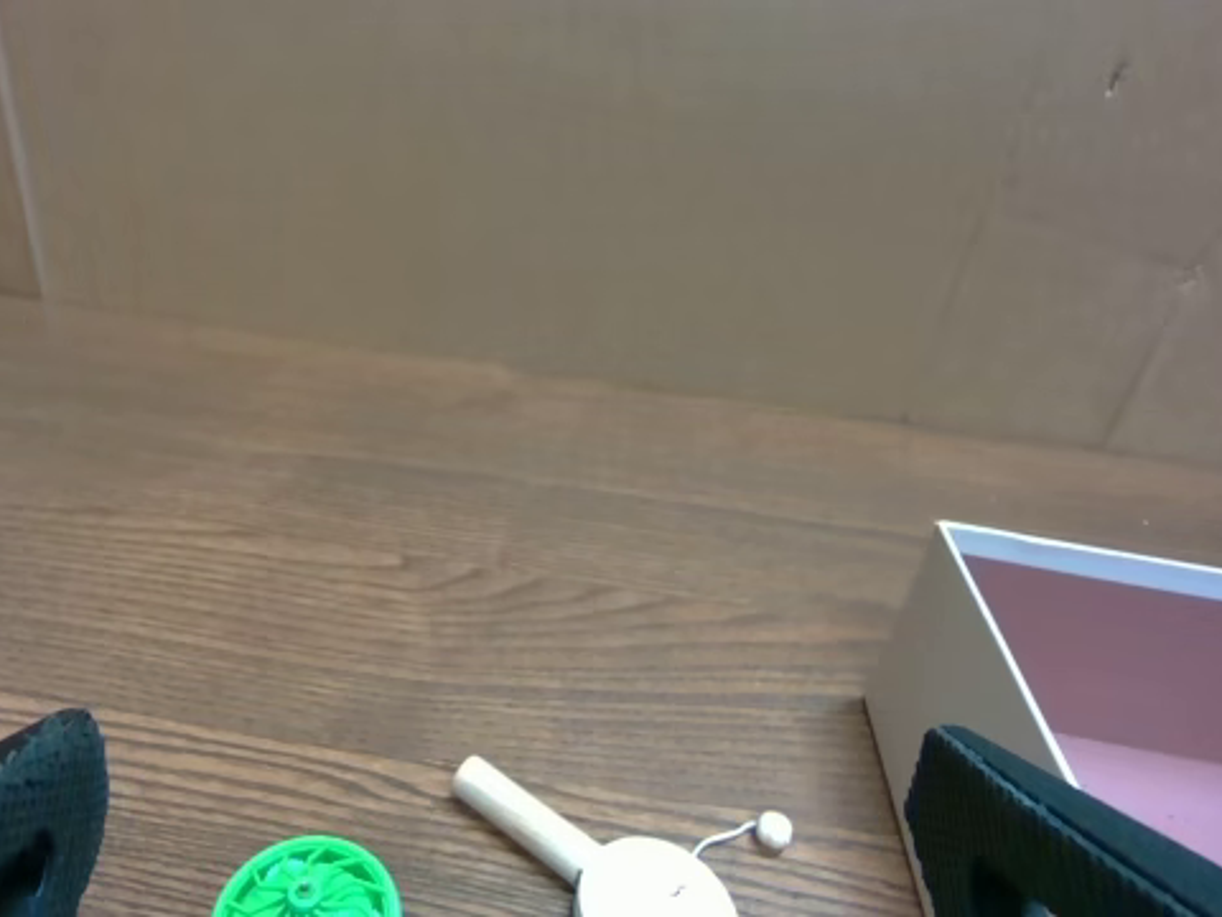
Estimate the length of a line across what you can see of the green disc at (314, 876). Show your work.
Physical span ≈ 4.4 cm
Endpoints: (232, 876), (390, 876)
Span in the image = 390 − 232 = 158 px
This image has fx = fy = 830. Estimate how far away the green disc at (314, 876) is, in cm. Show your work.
Depth = focal length × physical span / span in the image = 830 × 4.4 / 158 = 23.1 cm
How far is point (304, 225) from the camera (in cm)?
58.7
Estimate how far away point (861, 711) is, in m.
0.35
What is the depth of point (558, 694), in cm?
34.0
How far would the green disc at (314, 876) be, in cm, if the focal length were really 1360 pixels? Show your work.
Depth = focal length × physical span / span in the image = 1360 × 4.4 / 158 = 37.9 cm
